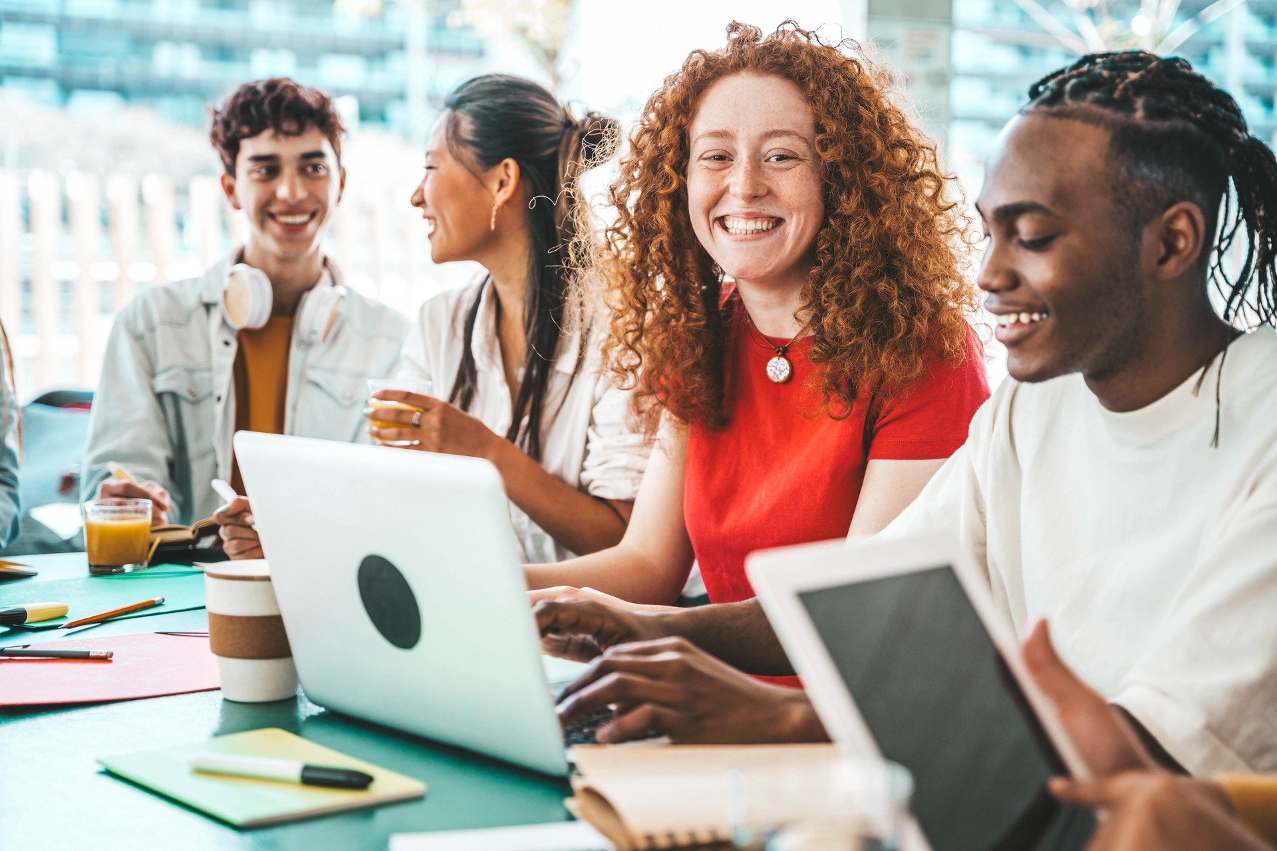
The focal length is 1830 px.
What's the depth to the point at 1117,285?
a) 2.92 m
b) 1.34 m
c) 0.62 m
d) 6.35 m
b

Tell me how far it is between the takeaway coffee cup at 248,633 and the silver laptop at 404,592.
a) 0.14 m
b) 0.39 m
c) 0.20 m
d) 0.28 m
c

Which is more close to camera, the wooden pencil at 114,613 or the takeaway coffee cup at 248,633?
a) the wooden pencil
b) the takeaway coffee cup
b

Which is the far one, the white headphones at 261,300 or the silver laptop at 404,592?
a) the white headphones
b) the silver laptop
a

